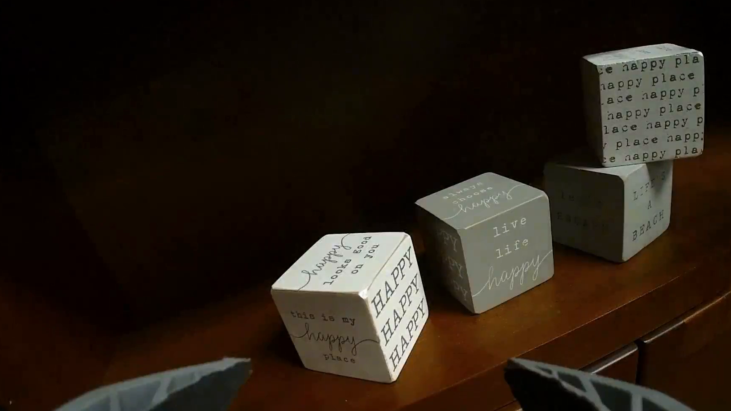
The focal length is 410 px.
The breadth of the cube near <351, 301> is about 112 mm.
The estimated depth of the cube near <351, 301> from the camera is 249 mm.
